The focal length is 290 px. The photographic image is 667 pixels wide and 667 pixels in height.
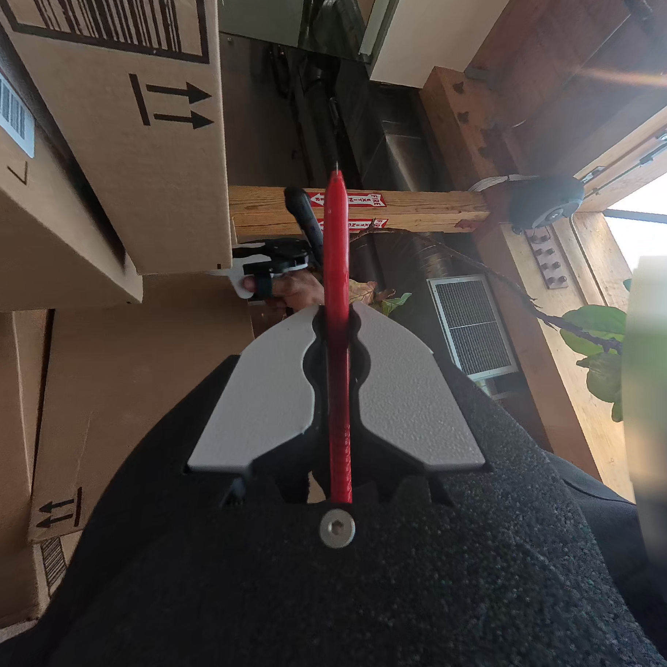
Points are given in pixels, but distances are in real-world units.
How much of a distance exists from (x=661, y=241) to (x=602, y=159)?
113.6 centimetres

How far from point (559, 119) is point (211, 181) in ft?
8.960

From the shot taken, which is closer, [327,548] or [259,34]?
[327,548]

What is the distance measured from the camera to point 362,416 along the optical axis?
0.074 m

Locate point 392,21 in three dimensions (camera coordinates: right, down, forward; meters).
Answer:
(0.388, -2.020, 1.870)

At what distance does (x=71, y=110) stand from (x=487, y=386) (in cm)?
220.3

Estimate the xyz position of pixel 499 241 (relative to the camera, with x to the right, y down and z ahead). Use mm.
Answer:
(1083, -593, 1887)

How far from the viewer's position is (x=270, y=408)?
77mm

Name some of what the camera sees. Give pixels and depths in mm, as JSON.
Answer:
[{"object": "pale wooden beam", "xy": [413, 208], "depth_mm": 1716}, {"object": "grey vent grille", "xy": [470, 326], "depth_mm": 1834}, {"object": "dark round fitting", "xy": [542, 203], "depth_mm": 1623}, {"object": "red pen", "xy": [337, 318], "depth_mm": 115}]

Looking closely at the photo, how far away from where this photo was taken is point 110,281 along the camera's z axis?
25.7 cm

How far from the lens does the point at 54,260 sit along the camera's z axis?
0.205 m

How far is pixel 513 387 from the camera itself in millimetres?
1948

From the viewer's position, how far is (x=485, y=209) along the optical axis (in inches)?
73.97

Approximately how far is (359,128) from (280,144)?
2612 mm

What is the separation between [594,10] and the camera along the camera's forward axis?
66.57 inches

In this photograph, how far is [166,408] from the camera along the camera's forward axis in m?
0.361

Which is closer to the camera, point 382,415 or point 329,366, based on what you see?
point 382,415

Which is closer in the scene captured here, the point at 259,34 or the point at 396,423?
the point at 396,423
